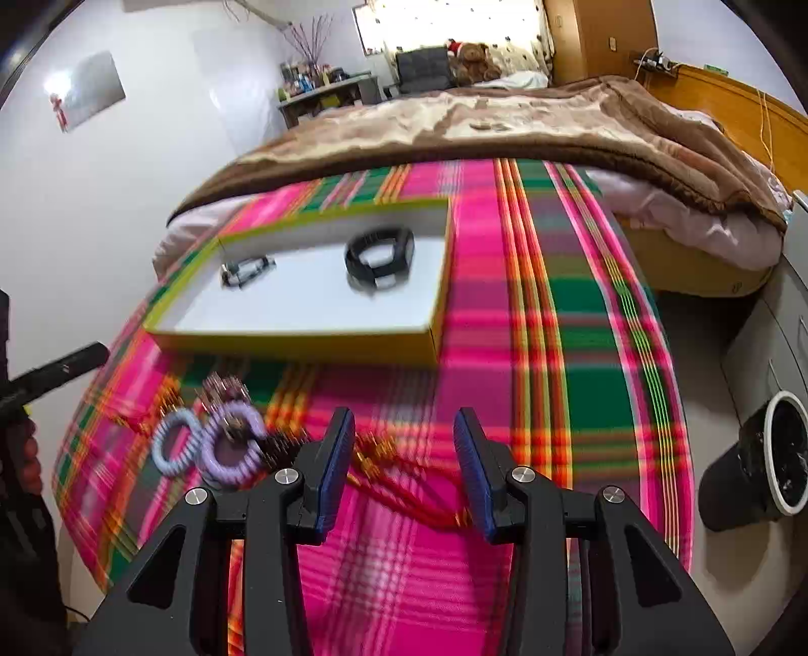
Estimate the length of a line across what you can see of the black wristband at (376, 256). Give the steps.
Physical size ≈ 5.5 cm
Edge pixels: (347, 269), (413, 241)
Size in the image = √((413 − 347)² + (269 − 241)²) = 72 px
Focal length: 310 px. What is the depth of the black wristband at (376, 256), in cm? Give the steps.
Distance = focal length × physical size ÷ size in the image = 310 × 5.5 ÷ 72 = 23.7 cm
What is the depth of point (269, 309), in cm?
24.3
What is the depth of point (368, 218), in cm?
26.8
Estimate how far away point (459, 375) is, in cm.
16.9
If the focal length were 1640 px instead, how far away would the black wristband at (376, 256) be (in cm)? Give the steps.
Distance = focal length × physical size ÷ size in the image = 1640 × 5.5 ÷ 72 = 125.3 cm
